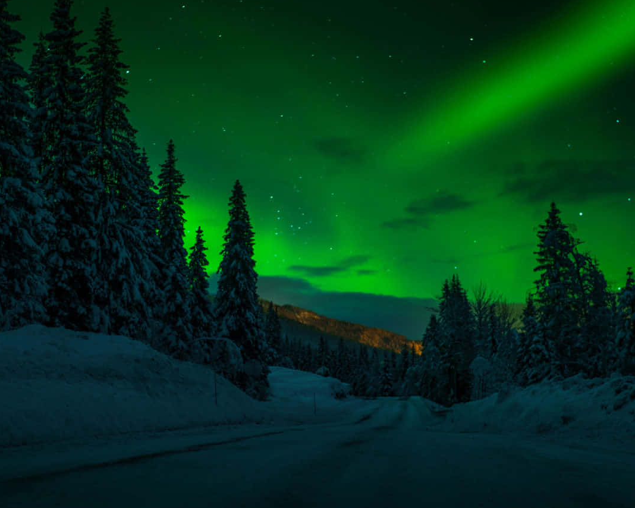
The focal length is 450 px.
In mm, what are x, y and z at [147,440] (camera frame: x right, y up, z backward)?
(-3567, -3898, -9370)

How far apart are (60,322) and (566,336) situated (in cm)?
3268

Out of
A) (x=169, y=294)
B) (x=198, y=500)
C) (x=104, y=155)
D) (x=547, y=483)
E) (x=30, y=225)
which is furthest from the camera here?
(x=169, y=294)

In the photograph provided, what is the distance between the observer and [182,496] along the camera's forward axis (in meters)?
3.80

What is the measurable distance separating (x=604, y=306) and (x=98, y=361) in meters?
39.9

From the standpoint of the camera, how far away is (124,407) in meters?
12.7

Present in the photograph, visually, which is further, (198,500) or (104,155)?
(104,155)

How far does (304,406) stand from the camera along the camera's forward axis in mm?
38406

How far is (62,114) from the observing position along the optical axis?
21.4 m

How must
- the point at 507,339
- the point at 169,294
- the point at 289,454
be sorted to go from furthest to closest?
the point at 507,339 > the point at 169,294 > the point at 289,454

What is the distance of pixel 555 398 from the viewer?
14.9 m

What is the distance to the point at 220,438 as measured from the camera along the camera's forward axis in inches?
375

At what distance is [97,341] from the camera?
16.1m

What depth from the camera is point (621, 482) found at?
15.4 feet

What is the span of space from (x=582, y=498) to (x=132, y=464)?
15.5ft

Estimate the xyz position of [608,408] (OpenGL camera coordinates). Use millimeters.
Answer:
(7289, -3884, -11886)

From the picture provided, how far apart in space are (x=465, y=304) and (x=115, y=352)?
2302 inches

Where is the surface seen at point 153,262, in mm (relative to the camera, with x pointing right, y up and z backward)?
(-11302, -546, -30433)

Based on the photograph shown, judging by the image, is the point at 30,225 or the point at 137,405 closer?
the point at 137,405

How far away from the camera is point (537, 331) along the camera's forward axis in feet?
115

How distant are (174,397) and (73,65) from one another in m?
17.8

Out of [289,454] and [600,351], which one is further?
[600,351]

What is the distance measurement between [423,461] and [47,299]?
1938 cm
